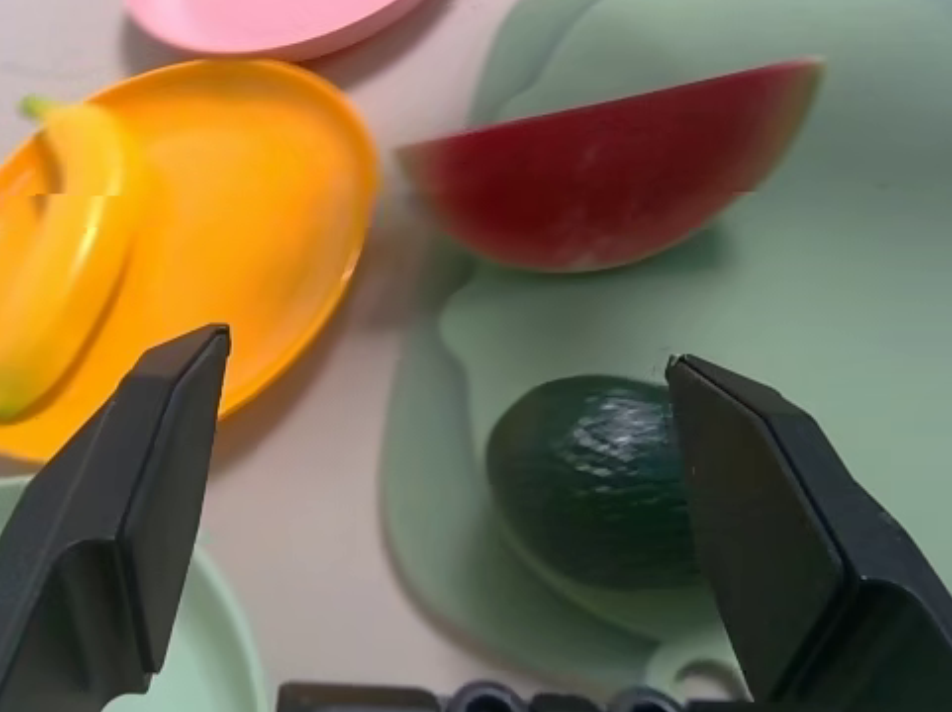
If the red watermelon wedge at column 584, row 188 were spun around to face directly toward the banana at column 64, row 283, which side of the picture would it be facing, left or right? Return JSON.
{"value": "left"}

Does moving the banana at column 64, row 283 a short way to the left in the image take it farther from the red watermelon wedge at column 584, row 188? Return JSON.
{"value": "yes"}

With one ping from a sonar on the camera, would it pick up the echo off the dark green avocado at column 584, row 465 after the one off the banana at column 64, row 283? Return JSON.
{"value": "no"}

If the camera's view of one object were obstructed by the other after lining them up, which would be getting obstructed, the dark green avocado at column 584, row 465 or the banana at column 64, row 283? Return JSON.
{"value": "the banana"}

